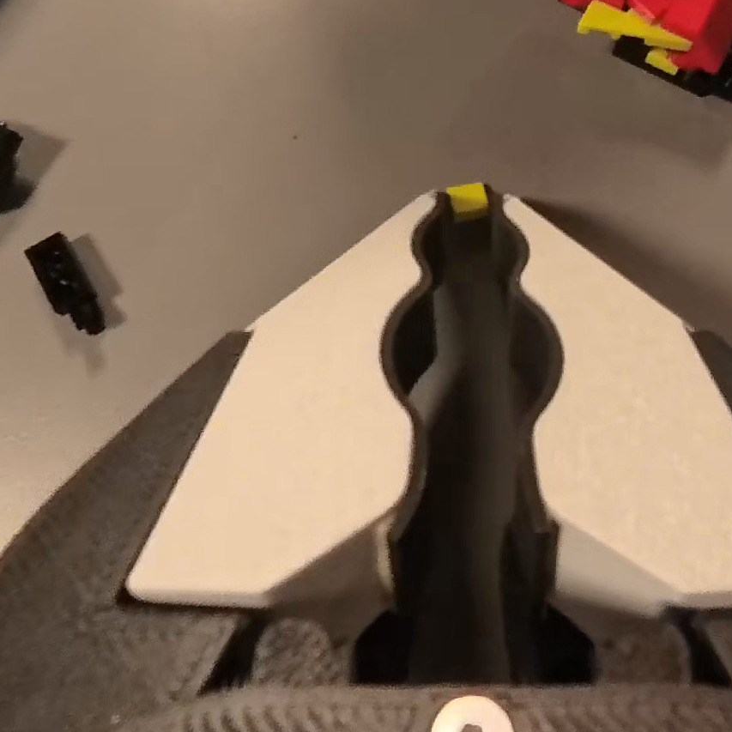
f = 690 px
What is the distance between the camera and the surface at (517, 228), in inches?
4.6 inches
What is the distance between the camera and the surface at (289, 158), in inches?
6.2 inches
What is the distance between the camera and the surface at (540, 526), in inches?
3.0 inches
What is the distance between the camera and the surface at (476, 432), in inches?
5.6 inches
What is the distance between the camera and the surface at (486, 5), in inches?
6.2 inches
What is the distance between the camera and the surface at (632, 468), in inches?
2.9 inches
